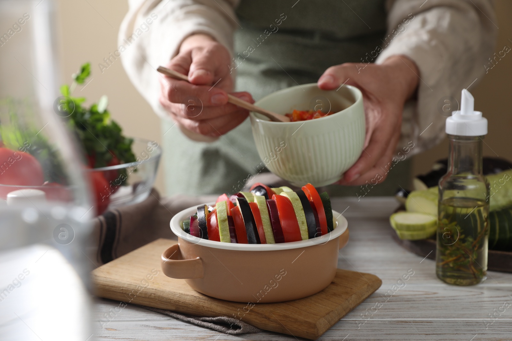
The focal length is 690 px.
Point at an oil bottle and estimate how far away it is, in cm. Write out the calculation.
Location: (463, 201)
Endpoints: (460, 283), (466, 90)
Apparent span = √((466 − 460)² + (283 − 90)²) = 193 px
Real span ≈ 20.8 cm
Depth = focal length × real span / apparent span = 690 × 20.8 / 193 = 74.4 cm
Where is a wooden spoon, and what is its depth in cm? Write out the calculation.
Location: (230, 98)
Endpoints: (157, 68), (288, 121)
Apparent span = √((288 − 157)² + (121 − 68)²) = 141 px
Real span ≈ 16.3 cm
Depth = focal length × real span / apparent span = 690 × 16.3 / 141 = 79.8 cm
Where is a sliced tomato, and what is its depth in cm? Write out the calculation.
Location: (316, 205)
Endpoints: (308, 183), (327, 232)
Apparent span = √((327 − 308)² + (232 − 183)²) = 53 px
Real span ≈ 5.1 cm
Depth = focal length × real span / apparent span = 690 × 5.1 / 53 = 66.4 cm
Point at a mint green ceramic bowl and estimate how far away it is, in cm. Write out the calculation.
Location: (313, 136)
Endpoints: (256, 148), (364, 120)
Apparent span = √((364 − 256)² + (148 − 120)²) = 112 px
Real span ≈ 12.5 cm
Depth = focal length × real span / apparent span = 690 × 12.5 / 112 = 77.0 cm
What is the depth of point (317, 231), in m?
0.669
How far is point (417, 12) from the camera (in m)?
1.056
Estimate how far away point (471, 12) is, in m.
1.041
